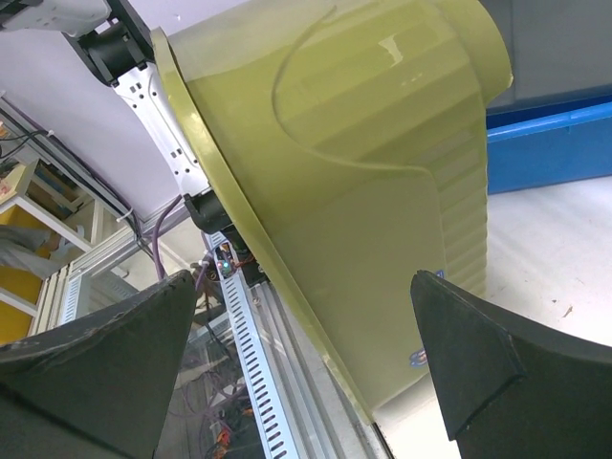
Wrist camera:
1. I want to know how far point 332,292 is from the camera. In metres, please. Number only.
0.217
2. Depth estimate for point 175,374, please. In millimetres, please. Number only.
126
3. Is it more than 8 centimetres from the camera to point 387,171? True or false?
True
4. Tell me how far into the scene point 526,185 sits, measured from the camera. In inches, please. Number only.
19.1
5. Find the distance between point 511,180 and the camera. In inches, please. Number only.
18.8
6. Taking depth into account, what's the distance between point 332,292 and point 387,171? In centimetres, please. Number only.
7.6
